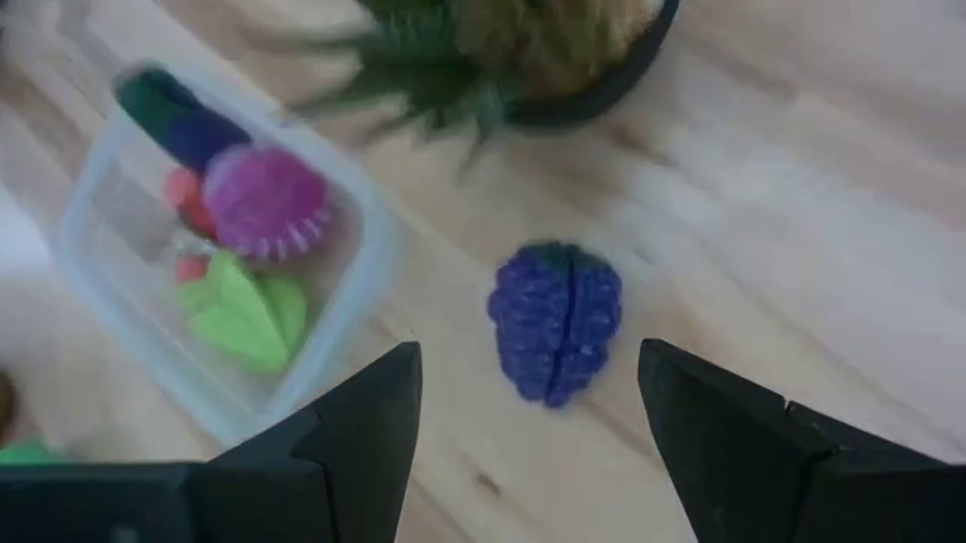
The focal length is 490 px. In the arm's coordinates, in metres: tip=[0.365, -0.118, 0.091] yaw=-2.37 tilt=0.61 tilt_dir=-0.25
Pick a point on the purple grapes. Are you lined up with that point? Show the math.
Purple grapes: at (557, 320)
Where the gripper would land, going straight down: (581, 353)
Offset right in the image ~ -0.006 m
Offset up in the image ~ 0.011 m
Image right, in the arm's axes = (cos(yaw), sin(yaw)) = (cos(-2.37), sin(-2.37)) = (-0.717, -0.697)
Image up, in the arm's axes = (-sin(yaw), cos(yaw)) = (0.697, -0.717)
Move = offset right * image right + offset up * image up = -0.006 * (-0.717, -0.697) + 0.011 * (0.697, -0.717) = (0.012, -0.004) m
Target = tip + move = (0.365, -0.118) + (0.012, -0.004) = (0.377, -0.122) m
Length of the move = sqrt(0.012**2 + (-0.004)**2) = 0.013 m
Lined up (within 0.02 m)? 0.013 < 0.02, so yes
